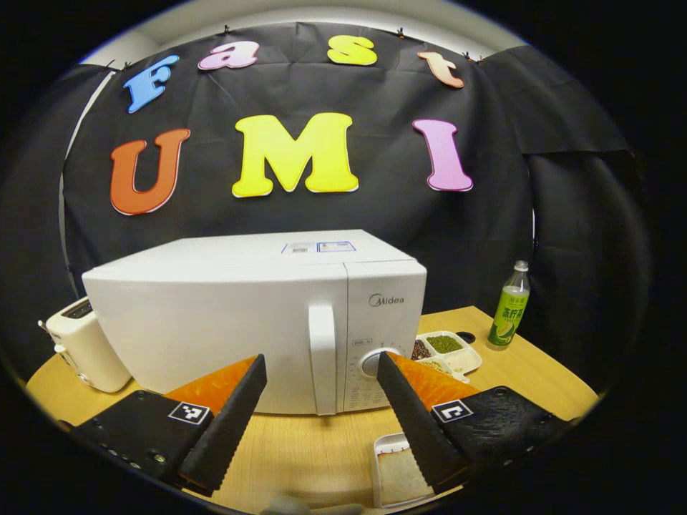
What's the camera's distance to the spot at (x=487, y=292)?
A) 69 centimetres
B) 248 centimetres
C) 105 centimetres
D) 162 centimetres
A
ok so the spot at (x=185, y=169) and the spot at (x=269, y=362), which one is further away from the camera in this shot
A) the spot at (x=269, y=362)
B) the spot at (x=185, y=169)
B
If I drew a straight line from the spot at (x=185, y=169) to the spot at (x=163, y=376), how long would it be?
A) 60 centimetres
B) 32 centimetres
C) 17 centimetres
A
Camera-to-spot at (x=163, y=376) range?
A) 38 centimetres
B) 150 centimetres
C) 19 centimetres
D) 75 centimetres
C
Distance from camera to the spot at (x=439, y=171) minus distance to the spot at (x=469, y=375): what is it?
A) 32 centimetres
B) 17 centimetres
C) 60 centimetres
A
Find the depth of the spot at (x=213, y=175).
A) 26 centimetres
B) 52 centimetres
B
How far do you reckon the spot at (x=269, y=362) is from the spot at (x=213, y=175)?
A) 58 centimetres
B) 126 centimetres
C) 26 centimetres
A
